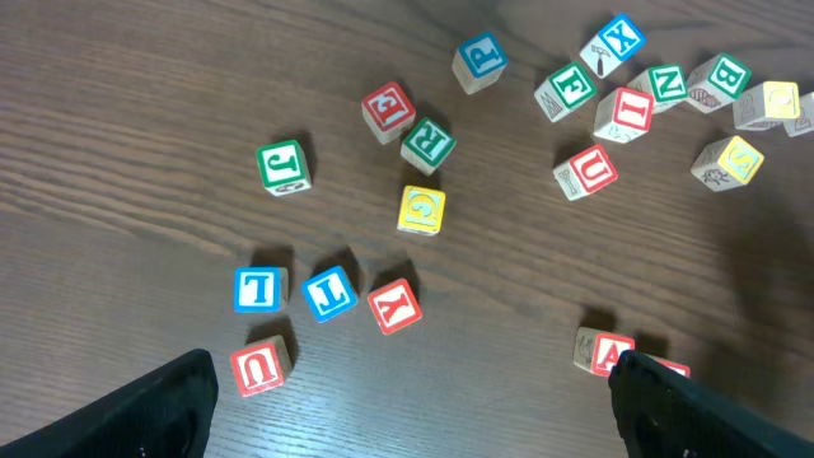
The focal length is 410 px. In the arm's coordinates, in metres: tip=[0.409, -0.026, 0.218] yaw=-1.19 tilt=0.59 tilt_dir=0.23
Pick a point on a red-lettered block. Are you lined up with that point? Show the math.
Red-lettered block: pixel (394, 304)
Going straight down, the gripper lands at: (380, 312)
Error right in the image ≈ 0.011 m
Error up in the image ≈ 0.005 m
Image right, in the arm's axes = (cos(yaw), sin(yaw)) = (cos(-1.19), sin(-1.19)) = (0.372, -0.928)
Image up, in the arm's axes = (-sin(yaw), cos(yaw)) = (0.928, 0.372)
Move = error right × image right + error up × image up = 0.011 × (0.372, -0.928) + 0.005 × (0.928, 0.372) = (0.009, -0.008) m
New position = tip + move = (0.409, -0.026) + (0.009, -0.008) = (0.418, -0.034) m
Length of the move = √(0.009² + (-0.008)²) = 0.012 m
Lined up (within 0.02 m)? 0.012 < 0.02, so yes
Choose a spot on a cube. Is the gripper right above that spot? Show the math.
Cube: pixel (566, 89)
Going straight down, the gripper lands at: (380, 312)
Error right in the image ≈ 0.137 m
Error up in the image ≈ 0.166 m
Image right, in the arm's axes = (cos(yaw), sin(yaw)) = (cos(-1.19), sin(-1.19)) = (0.372, -0.928)
Image up, in the arm's axes = (-sin(yaw), cos(yaw)) = (0.928, 0.372)
Move = error right × image right + error up × image up = 0.137 × (0.372, -0.928) + 0.166 × (0.928, 0.372) = (0.205, -0.065) m
New position = tip + move = (0.409, -0.026) + (0.205, -0.065) = (0.614, -0.091) m
Length of the move = √(0.205² + (-0.065)²) = 0.215 m
Lined up (within 0.02 m)? 0.215 ≥ 0.02, so no
